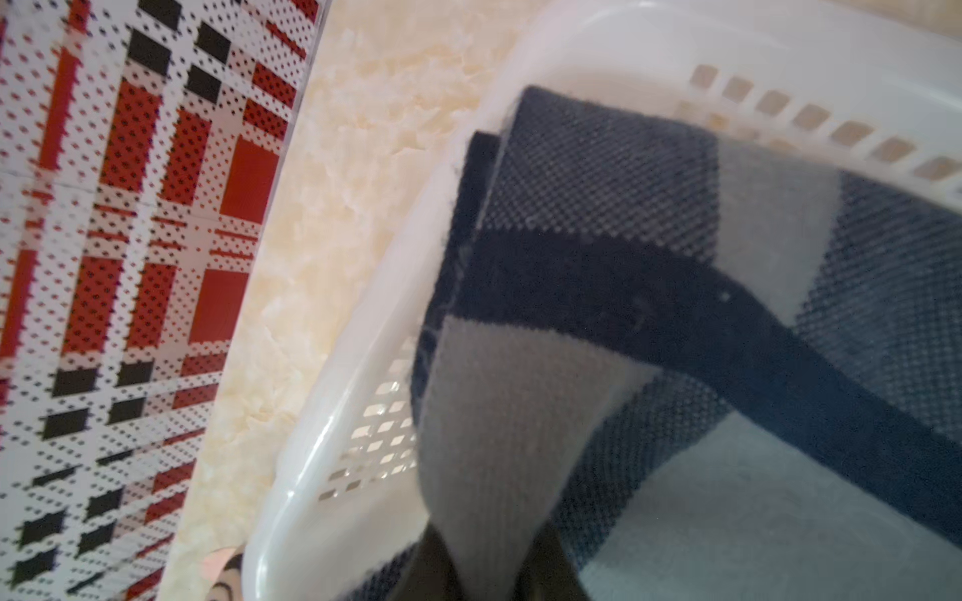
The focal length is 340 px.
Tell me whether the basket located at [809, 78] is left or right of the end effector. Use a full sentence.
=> The side of the gripper that the basket located at [809, 78] is on is the right.
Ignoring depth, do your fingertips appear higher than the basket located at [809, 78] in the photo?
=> No.
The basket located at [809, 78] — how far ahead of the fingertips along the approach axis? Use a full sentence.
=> Along where the gripper points, the separation between its tips and the basket located at [809, 78] is 1.5 in.
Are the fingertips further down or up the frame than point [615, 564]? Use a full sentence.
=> The fingertips are further up in the frame.
